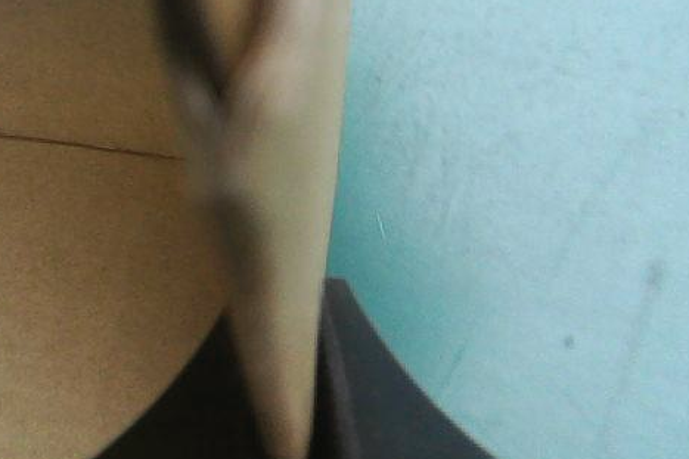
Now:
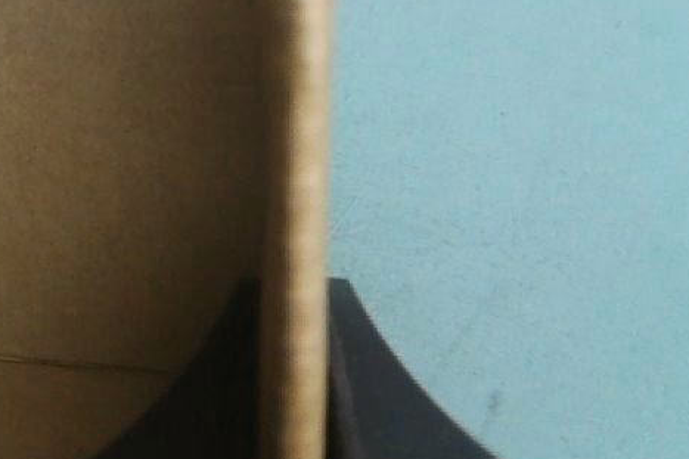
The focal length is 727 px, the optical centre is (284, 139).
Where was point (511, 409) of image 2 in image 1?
[682, 282]
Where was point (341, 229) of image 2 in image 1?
[413, 74]
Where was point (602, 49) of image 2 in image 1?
out of view
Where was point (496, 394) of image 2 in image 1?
[657, 265]
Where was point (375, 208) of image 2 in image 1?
[457, 40]
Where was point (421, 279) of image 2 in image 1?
[531, 124]
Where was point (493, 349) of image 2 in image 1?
[647, 204]
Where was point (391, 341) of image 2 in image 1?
[497, 208]
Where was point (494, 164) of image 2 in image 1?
out of view
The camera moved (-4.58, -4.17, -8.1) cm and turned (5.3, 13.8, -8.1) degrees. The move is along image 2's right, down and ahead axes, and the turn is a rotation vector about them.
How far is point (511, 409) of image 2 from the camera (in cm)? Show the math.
In image 1: (682, 282)
Lens distortion: small
With the camera's turn undone = (682, 282) rotated by (-5.3, -13.8, 8.1) degrees = (458, 377)
Shift in x = 458 - 511 = -53 px
Pixels from centre = 458 - 284 = 174 px
Depth = (focal length * move right - pixels from centre * move ahead) / shift = (727 * (-4.58) - 174 * (-8.1)) / (-53) = (-3329.66 - (-1409.4)) / (-53) = -1920.26 / (-53) = 36.2 cm
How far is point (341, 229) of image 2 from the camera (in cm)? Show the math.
In image 1: (413, 74)
Lens distortion: small
With the camera's turn undone = (413, 74) rotated by (-5.3, -13.8, 8.1) degrees = (240, 148)
Shift in x = 240 - 341 = -101 px
Pixels from centre = 240 - 284 = -44 px
Depth = (focal length * move right - pixels from centre * move ahead) / shift = (727 * (-4.58) - (-44) * (-8.1)) / (-101) = (-3329.66 - 356.4) / (-101) = -3686.06 / (-101) = 36.5 cm
